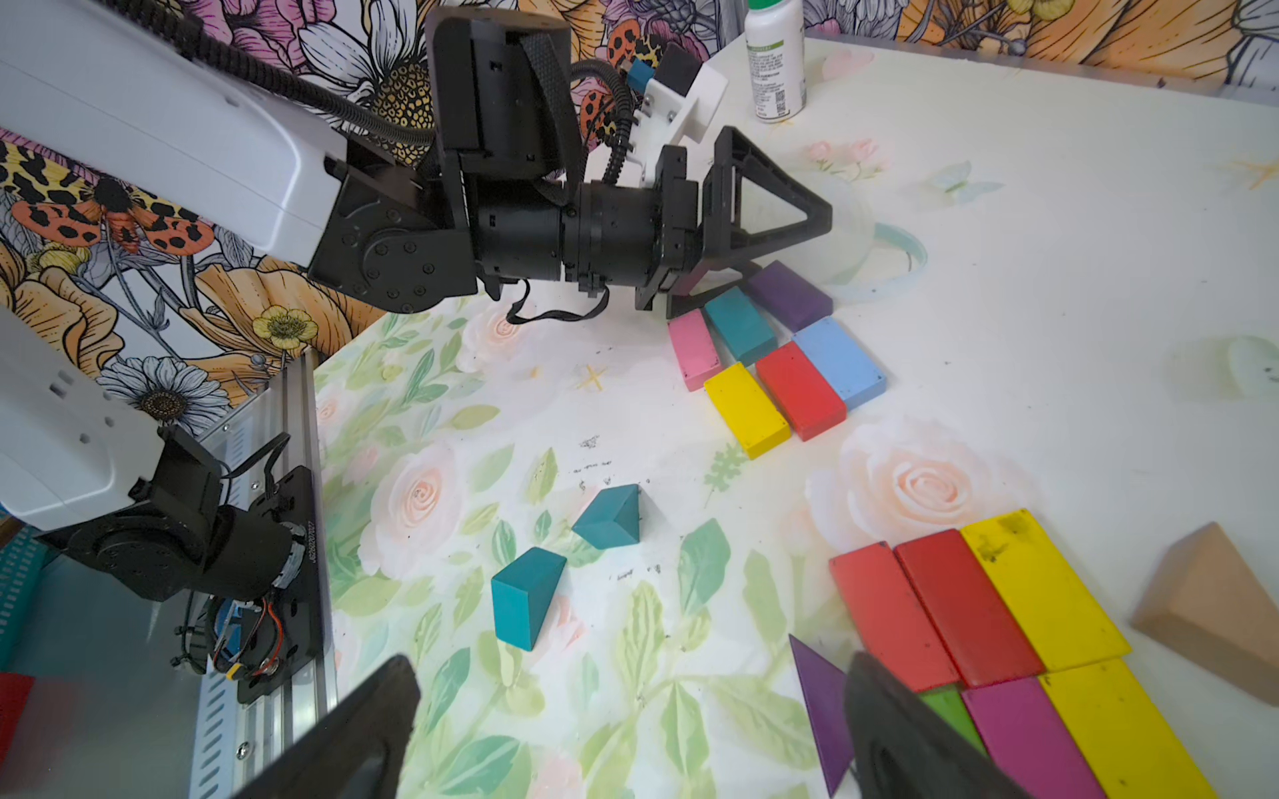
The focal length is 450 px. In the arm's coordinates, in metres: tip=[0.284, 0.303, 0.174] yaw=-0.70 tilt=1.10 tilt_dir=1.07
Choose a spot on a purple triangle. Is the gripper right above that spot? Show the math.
Purple triangle: at (823, 706)
Going straight down, the gripper lands at: (753, 717)
Offset right in the image ≈ 0.034 m
Offset up in the image ≈ 0.002 m
Image right, in the arm's axes = (cos(yaw), sin(yaw)) = (cos(-0.70), sin(-0.70)) = (0.765, -0.644)
Image up, in the arm's axes = (-sin(yaw), cos(yaw)) = (0.644, 0.765)
Move = offset right · image right + offset up · image up = 0.034 · (0.765, -0.644) + 0.002 · (0.644, 0.765) = (0.027, -0.020) m
Target = tip + move = (0.284, 0.303) + (0.027, -0.020) = (0.311, 0.283) m
Distance to move = √(0.027² + (-0.020)²) = 0.034 m
Lined up (within 0.02 m)? 0.034 ≥ 0.02, so no
